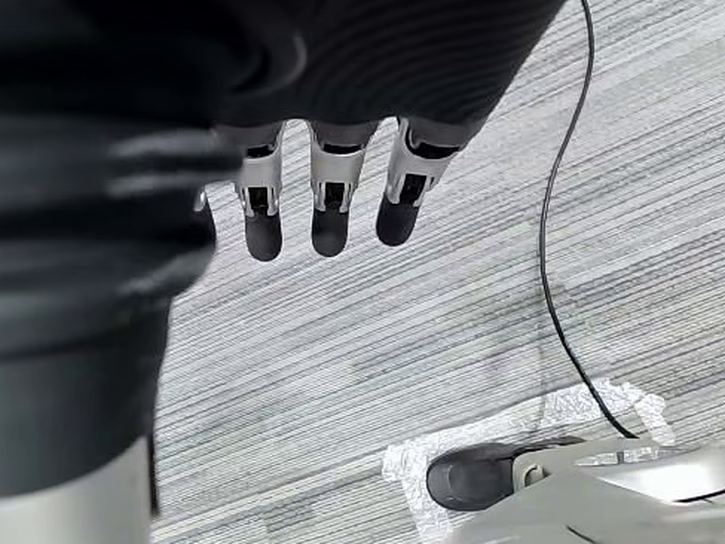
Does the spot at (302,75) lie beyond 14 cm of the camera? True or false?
false
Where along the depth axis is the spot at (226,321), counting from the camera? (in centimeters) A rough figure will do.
I'd say 63 cm.
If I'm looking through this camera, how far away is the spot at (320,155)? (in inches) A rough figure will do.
It's 6 in away.
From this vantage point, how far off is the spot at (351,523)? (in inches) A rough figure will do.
Maybe 22 in.
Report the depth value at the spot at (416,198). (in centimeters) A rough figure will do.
Roughly 17 cm.
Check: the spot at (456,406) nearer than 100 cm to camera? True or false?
true
